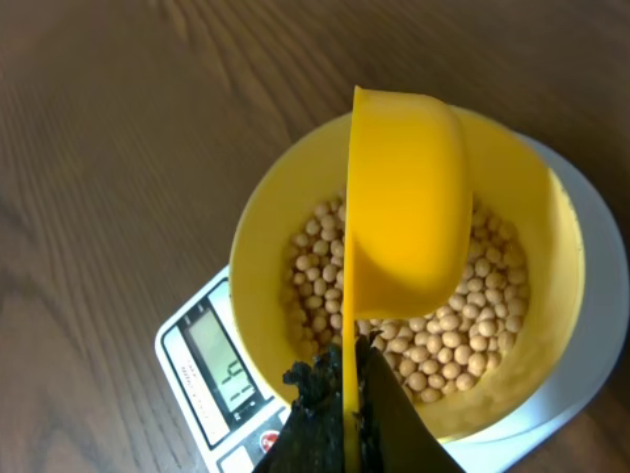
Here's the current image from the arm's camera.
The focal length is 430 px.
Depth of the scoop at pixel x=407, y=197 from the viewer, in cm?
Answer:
~9.3 centimeters
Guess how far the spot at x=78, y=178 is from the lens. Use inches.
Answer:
~13.0 inches
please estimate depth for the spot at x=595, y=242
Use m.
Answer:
~0.162 meters
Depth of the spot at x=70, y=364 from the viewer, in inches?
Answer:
~10.8 inches
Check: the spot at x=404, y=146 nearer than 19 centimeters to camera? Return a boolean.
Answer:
true
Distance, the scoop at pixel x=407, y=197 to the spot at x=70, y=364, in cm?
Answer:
~26.6 centimeters
